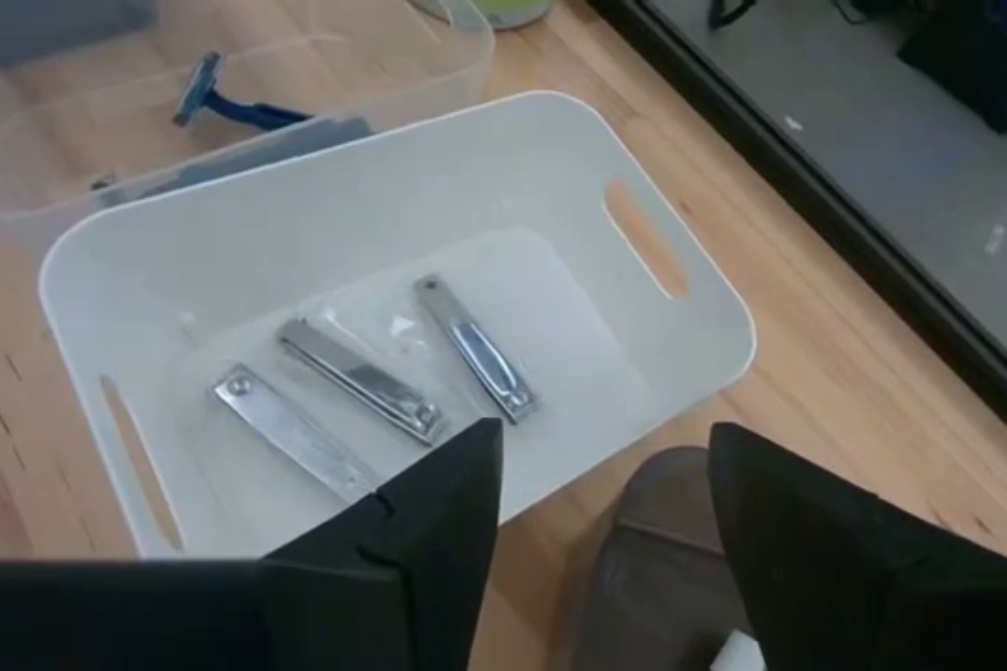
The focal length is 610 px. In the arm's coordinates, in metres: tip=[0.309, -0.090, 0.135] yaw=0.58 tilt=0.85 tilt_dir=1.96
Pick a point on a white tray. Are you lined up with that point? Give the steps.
White tray: at (679, 381)
Going straight down, the gripper lands at: (510, 552)
Error right in the image ≈ 0.057 m
Error up in the image ≈ 0.060 m
Image right, in the arm's axes = (cos(yaw), sin(yaw)) = (cos(0.58), sin(0.58)) = (0.836, 0.548)
Image up, in the arm's axes = (-sin(yaw), cos(yaw)) = (-0.548, 0.836)
Move = error right · image right + error up · image up = 0.057 · (0.836, 0.548) + 0.060 · (-0.548, 0.836) = (0.015, 0.081) m
Goal = tip + move = (0.309, -0.090) + (0.015, 0.081) = (0.324, -0.009) m
Distance to move = √(0.015² + 0.081²) = 0.082 m
Lined up (within 0.02 m)? 0.082 ≥ 0.02, so no
